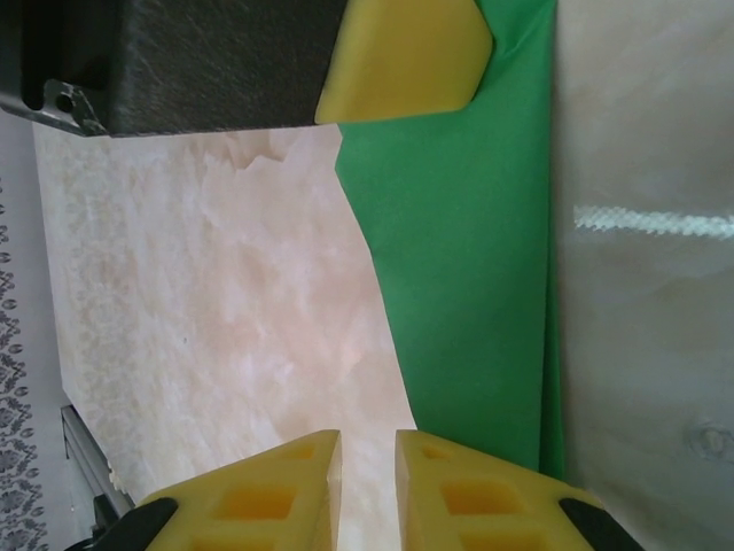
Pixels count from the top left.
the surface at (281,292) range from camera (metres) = 0.16
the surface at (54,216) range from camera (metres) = 0.48
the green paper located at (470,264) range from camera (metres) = 0.10
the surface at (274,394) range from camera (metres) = 0.18
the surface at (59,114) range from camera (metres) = 0.06
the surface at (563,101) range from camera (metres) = 0.08
